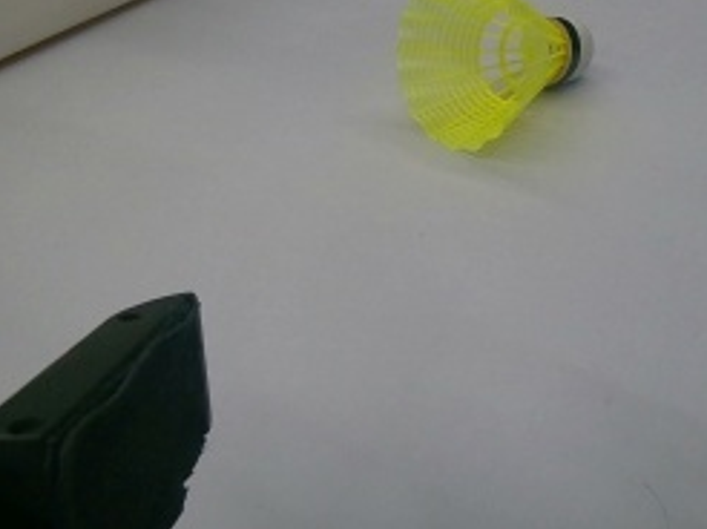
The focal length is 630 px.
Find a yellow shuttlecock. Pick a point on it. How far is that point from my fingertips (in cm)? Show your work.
Where the fingertips would meet: at (468, 315), depth ~ 11.2 cm
Yellow shuttlecock: at (490, 53), depth ~ 26.0 cm
Ahead = object depth - fingertip depth = 26.0 - 11.2 = 14.8 cm
Right of the fingertips ~ 2.1 cm
Down from the fingertips ~ -10.0 cm
Straight-line distance = sqrt(ahead**2 + right**2 + down**2) = sqrt(14.8**2 + 2.1**2 + (-10.0)**2) = 18.0 cm
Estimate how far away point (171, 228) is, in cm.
22.0
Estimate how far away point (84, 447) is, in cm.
6.2
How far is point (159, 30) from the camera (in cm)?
35.4
